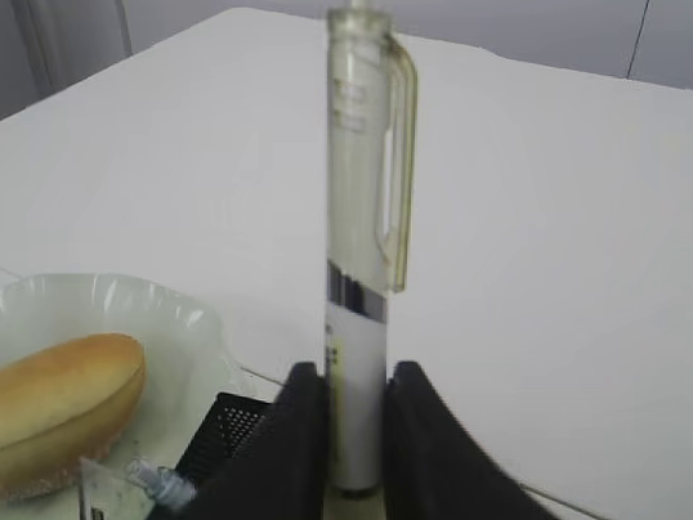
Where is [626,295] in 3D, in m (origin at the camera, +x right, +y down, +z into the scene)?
(0.210, 0.026, 0.472)

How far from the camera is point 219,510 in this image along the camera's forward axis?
7.3 centimetres

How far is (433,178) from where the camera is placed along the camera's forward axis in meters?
0.609

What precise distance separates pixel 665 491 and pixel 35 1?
1474 millimetres

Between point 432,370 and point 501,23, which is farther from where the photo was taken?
point 501,23

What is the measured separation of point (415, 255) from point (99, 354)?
258 millimetres

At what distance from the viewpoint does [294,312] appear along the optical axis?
0.462 meters

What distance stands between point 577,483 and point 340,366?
11.28 inches

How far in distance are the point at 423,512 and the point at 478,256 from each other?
452mm

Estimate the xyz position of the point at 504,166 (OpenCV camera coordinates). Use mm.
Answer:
(157, -93, 625)

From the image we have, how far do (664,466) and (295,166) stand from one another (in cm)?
41.1

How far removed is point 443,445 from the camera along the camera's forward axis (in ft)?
0.283

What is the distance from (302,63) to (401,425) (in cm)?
80.4

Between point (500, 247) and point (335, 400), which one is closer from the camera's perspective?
point (335, 400)

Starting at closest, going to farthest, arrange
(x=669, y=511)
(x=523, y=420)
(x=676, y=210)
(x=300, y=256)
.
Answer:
(x=669, y=511), (x=523, y=420), (x=300, y=256), (x=676, y=210)

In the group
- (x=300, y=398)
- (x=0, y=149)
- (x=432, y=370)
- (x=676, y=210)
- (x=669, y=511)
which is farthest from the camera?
(x=0, y=149)

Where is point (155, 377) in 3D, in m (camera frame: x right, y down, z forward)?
(-0.119, 0.073, 0.399)

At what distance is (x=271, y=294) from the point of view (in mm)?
478

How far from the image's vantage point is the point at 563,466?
0.357 metres

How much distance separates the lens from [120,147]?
66.7 cm

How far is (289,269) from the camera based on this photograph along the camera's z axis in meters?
0.501

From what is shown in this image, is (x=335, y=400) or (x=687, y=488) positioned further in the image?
(x=687, y=488)

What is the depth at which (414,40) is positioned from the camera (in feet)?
3.007
